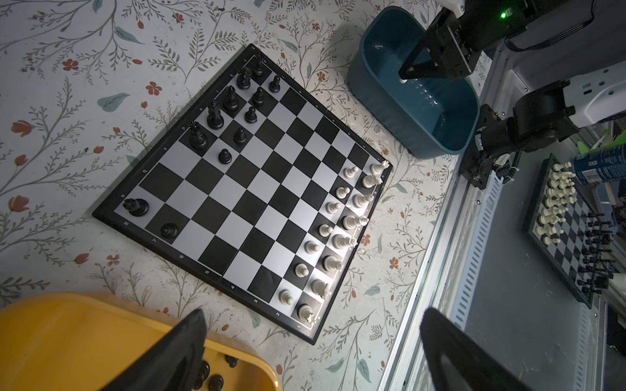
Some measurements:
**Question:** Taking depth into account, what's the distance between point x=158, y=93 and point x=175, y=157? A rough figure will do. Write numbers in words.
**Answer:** nine centimetres

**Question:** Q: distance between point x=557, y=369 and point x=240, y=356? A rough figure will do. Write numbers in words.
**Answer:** sixty-six centimetres

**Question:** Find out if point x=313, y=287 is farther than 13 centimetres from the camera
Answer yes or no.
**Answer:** yes

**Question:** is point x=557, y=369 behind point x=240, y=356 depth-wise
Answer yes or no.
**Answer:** yes

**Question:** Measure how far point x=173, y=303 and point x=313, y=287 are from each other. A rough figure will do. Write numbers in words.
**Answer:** sixteen centimetres

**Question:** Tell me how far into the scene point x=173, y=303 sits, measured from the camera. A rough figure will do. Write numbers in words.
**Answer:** twenty-five centimetres

